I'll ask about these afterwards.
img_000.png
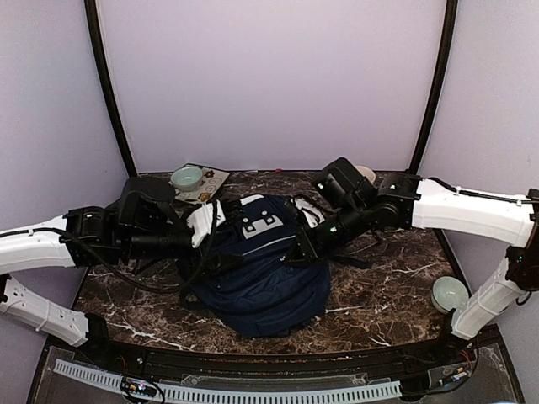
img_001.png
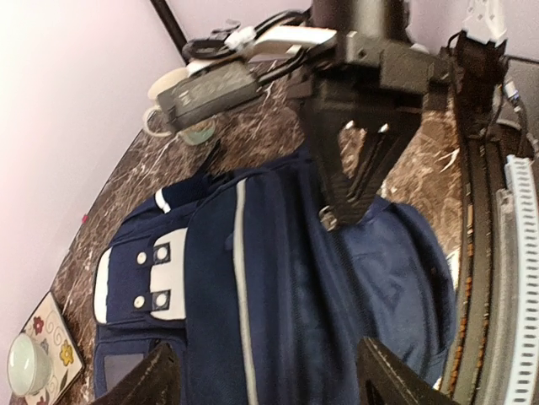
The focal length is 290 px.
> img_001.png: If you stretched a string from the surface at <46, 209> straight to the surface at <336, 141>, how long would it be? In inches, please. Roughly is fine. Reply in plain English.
roughly 25 in
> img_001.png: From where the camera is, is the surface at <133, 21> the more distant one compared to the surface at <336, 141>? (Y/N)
Y.
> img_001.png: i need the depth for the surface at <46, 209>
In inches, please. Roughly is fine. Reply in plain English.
It's roughly 20 in from the lens.
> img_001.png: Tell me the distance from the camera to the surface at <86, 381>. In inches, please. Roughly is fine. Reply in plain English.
Estimated at 14 in.
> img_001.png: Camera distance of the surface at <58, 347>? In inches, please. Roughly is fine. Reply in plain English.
16 in or so.
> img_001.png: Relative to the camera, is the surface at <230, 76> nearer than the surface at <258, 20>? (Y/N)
Y.
